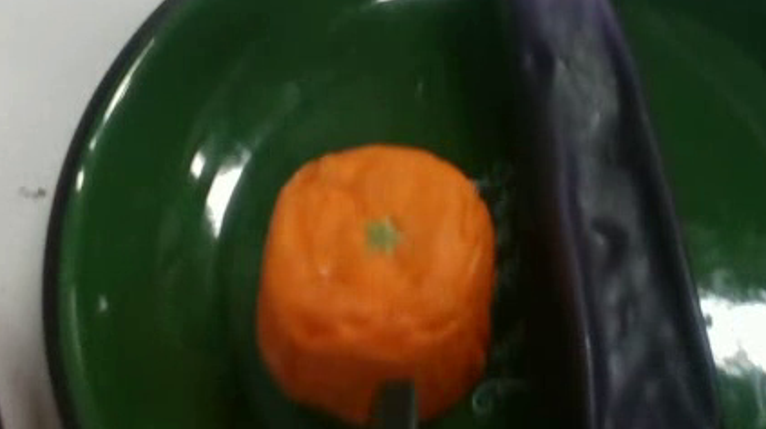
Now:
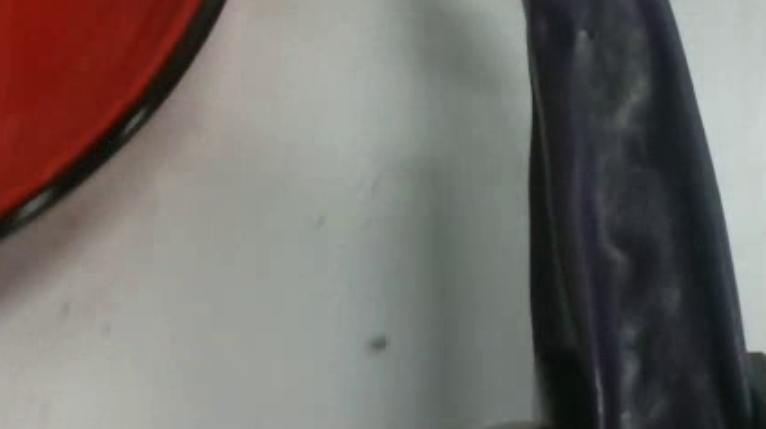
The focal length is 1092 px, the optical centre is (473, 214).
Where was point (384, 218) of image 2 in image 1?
out of view
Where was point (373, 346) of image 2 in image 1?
out of view
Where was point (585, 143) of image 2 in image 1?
moved
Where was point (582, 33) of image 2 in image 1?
moved
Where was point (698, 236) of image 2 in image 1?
moved
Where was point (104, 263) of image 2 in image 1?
out of view
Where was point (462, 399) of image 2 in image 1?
out of view
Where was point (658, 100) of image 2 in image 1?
moved
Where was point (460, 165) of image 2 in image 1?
out of view
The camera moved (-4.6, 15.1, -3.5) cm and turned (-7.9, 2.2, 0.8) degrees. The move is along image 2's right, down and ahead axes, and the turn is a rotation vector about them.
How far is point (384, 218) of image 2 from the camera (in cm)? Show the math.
Same point in image 1: out of view, so can't triangulate
Estimated depth ≈ 27.2 cm
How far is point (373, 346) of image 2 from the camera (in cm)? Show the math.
Same point in image 1: out of view, so can't triangulate
Estimated depth ≈ 26.2 cm
